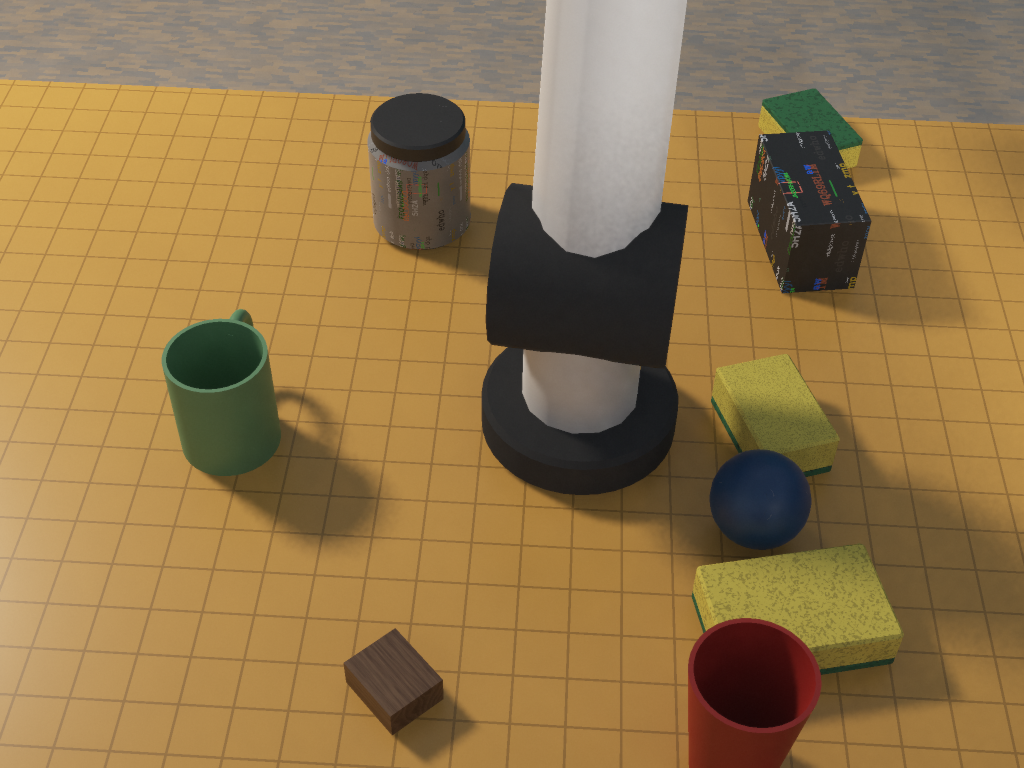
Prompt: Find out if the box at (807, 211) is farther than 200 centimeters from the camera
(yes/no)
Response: no

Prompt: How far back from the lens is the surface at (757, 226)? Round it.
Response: approximately 116 centimeters

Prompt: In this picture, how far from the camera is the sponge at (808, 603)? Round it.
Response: approximately 86 centimeters

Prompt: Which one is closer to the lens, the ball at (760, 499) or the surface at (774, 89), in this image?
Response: the ball at (760, 499)

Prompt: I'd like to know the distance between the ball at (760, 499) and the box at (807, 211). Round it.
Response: approximately 29 centimeters

